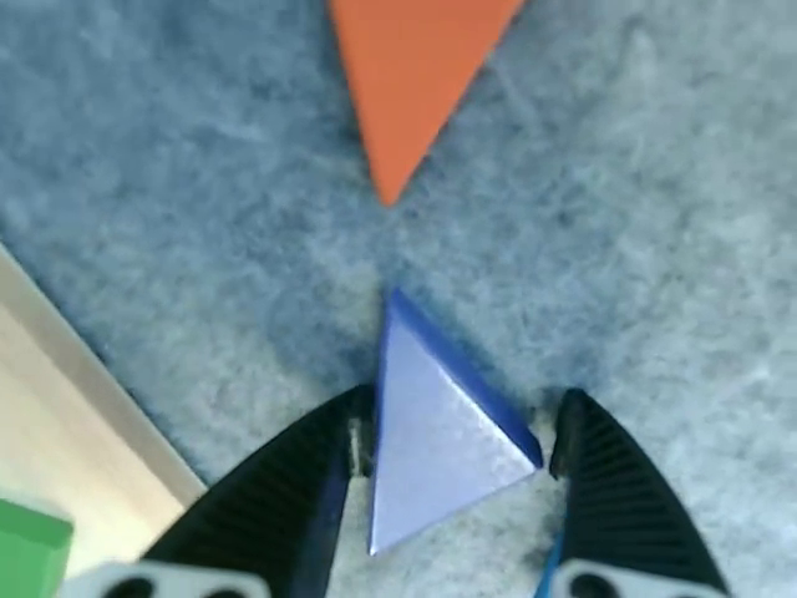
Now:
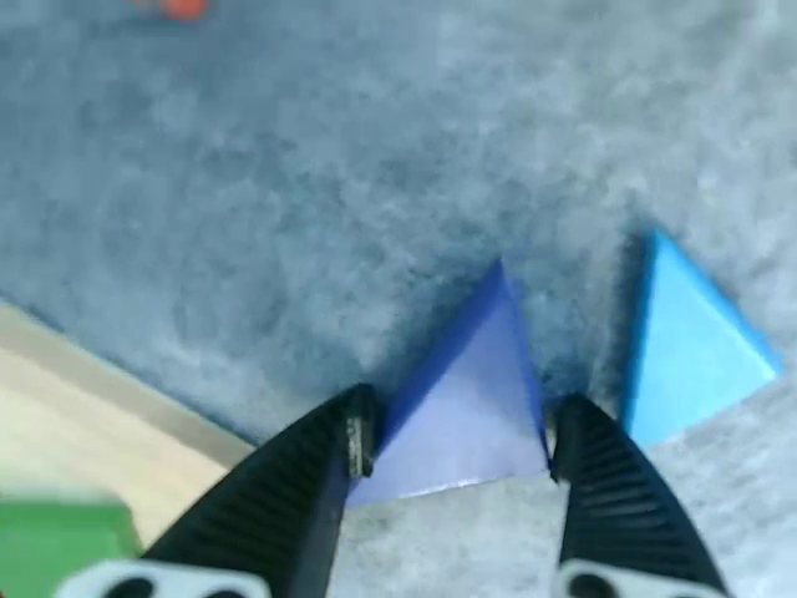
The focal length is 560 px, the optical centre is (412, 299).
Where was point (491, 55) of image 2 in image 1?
[571, 308]
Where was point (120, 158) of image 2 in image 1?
[249, 257]
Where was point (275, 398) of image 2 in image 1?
hidden
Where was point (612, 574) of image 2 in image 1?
on the gripper
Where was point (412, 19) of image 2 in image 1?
[530, 264]
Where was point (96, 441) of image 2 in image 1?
[80, 457]
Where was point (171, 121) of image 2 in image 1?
[309, 250]
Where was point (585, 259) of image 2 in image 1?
hidden
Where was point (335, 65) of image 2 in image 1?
[458, 268]
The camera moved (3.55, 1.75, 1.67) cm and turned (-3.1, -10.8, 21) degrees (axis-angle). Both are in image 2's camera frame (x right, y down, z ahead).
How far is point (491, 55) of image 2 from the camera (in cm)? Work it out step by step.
Match in image 1: (571, 308)
Lens distortion: small
Corrected for the turn = (571, 308) rotated by (3.1, 10.8, -21) degrees = (678, 195)
Disparity in x = 678 - 491 = 187 px
Pixels from centre = 678 - 412 = 266 px
Depth = (focal length × move right - pixels from centre × move ahead) / disparity = (560 × 3.55 - 266 × 1.67) / 187 = (1988 - 444.22) / 187 = 1543.78 / 187 = 8.3 cm
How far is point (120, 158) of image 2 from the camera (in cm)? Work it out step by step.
Match in image 1: (249, 257)
Lens distortion: small
Corrected for the turn = (249, 257) rotated by (3.1, 10.8, -21) degrees = (347, 270)
Disparity in x = 347 - 120 = 227 px
Pixels from centre = 347 - 412 = -65 px
Depth = (focal length × move right - pixels from centre × move ahead) / disparity = (560 × 3.55 - (-65) × 1.67) / 227 = (1988 - (-108.55)) / 227 = 2096.55 / 227 = 9.2 cm
